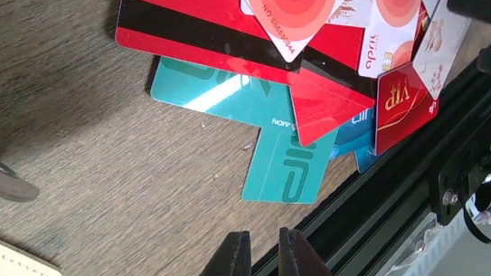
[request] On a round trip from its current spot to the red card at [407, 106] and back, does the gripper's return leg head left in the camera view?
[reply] yes
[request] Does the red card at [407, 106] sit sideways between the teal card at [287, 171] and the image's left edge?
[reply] no
